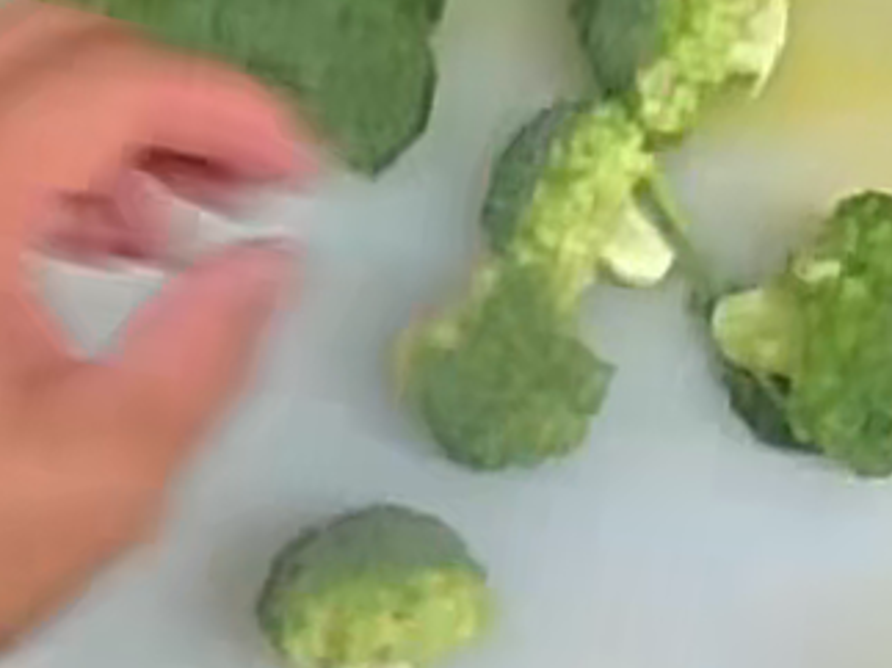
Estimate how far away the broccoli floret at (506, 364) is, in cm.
47.4
